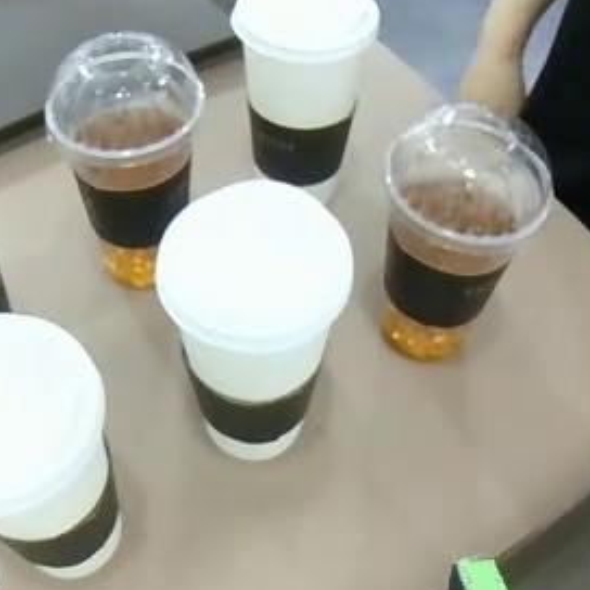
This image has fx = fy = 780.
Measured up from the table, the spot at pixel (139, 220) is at 8 cm.
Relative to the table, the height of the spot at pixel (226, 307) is 16 cm.
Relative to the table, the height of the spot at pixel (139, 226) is 8 cm.
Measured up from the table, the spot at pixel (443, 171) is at 17 cm.
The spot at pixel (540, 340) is 0 cm above the table.
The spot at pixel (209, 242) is 17 cm above the table.
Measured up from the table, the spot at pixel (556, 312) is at 0 cm.
